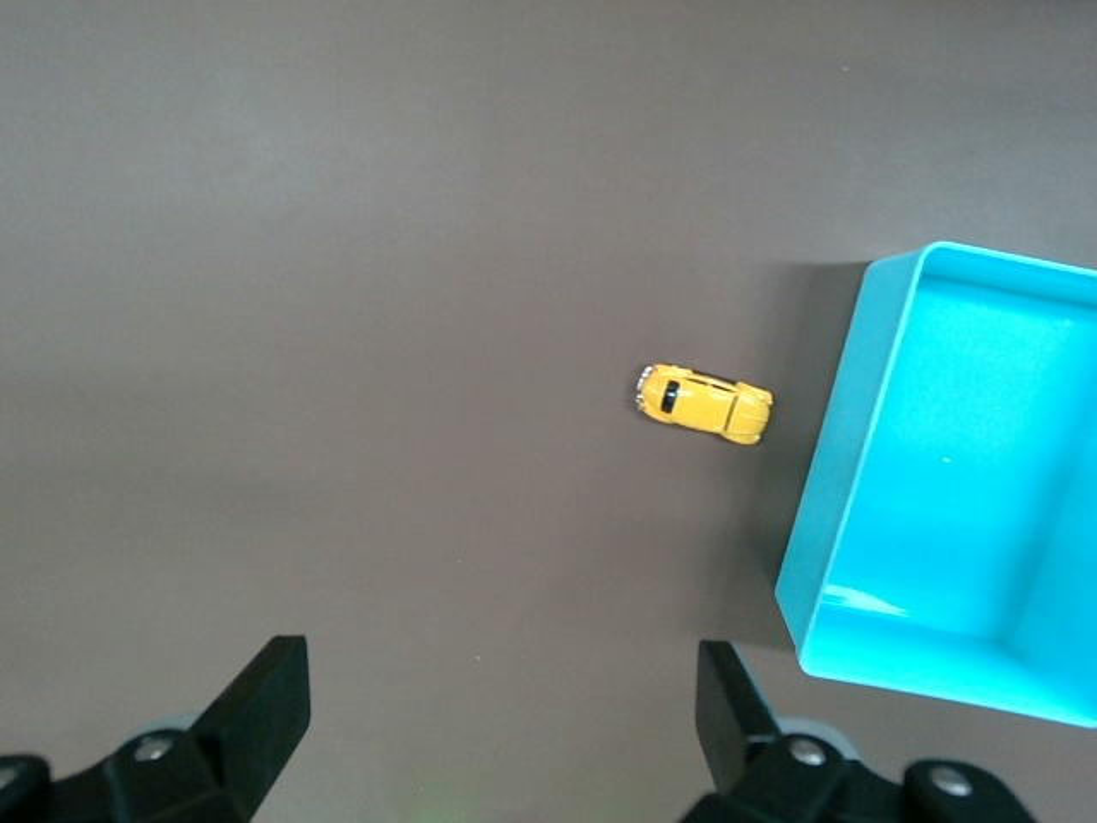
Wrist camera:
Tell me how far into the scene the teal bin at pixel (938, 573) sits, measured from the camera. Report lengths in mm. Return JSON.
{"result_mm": 572}
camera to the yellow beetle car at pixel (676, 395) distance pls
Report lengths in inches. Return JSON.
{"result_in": 20.1}
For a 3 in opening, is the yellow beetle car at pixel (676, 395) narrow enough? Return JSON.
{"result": true}
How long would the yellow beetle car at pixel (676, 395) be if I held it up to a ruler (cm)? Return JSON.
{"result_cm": 10.5}
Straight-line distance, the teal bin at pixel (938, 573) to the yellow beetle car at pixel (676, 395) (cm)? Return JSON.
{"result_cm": 29.2}
